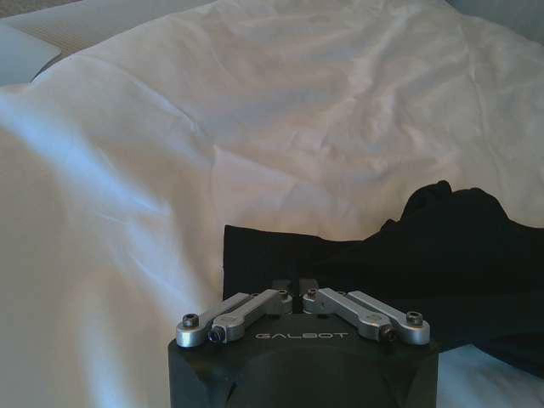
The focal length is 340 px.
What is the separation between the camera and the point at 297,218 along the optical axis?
27.5cm

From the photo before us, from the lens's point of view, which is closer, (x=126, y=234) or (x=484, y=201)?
(x=126, y=234)

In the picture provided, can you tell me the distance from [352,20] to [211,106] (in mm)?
535

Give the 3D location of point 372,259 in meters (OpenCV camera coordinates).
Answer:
(0.074, 0.039, 0.253)

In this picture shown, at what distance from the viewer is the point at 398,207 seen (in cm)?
32.3

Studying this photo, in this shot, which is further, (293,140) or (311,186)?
(293,140)

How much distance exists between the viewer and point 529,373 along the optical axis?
0.749 ft

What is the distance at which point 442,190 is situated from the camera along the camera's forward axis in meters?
0.29

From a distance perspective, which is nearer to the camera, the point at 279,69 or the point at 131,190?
the point at 131,190

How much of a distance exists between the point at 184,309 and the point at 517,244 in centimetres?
25.4

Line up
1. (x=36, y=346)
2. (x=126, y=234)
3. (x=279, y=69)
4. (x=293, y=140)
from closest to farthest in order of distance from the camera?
(x=36, y=346) < (x=126, y=234) < (x=293, y=140) < (x=279, y=69)

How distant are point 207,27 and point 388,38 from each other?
1.408 ft

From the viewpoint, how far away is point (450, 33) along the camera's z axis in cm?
85.7

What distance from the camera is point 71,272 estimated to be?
18.9 cm

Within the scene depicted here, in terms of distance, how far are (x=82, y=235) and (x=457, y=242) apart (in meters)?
0.26

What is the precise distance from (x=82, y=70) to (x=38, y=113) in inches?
2.58

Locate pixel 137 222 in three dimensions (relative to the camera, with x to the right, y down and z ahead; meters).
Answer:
(-0.090, 0.009, 0.221)

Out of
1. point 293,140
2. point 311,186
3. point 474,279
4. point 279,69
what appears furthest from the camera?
point 279,69

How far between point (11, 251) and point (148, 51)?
235mm

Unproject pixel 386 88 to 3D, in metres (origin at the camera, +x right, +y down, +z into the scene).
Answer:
(0.167, -0.178, 0.499)

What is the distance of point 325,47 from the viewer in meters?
0.55

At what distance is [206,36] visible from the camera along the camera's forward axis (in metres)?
0.40

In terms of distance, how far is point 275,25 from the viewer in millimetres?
531
